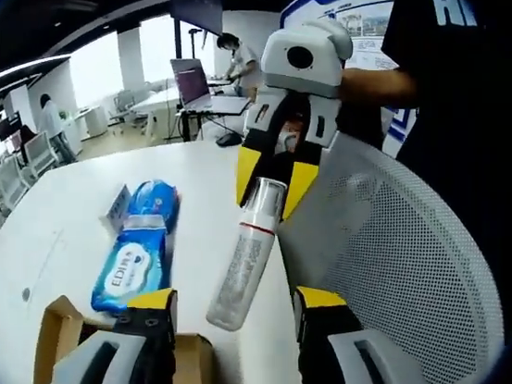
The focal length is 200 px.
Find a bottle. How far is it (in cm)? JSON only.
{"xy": [260, 219], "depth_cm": 14.1}
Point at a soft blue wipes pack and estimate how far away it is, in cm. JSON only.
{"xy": [134, 270], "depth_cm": 27.6}
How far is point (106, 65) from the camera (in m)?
3.13
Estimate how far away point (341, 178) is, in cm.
25.7
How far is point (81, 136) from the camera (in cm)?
326.6
